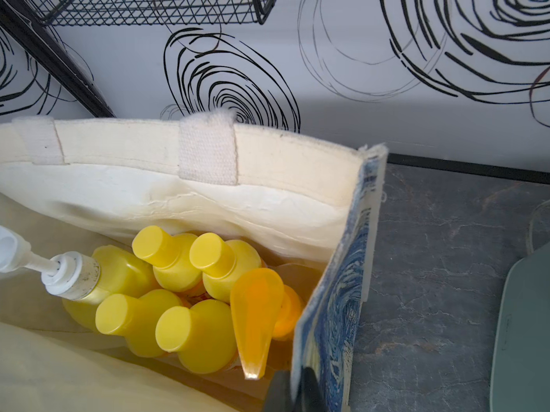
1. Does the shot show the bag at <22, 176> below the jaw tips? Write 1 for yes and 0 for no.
0.
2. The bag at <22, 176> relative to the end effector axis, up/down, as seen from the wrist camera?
Looks like 2.8 centimeters up.
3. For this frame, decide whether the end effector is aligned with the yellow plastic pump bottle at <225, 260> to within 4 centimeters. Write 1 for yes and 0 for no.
0
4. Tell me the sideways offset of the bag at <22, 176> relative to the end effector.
23.5 centimeters to the left, approximately.
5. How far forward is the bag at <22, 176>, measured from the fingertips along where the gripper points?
15.8 centimeters in the pointing direction.
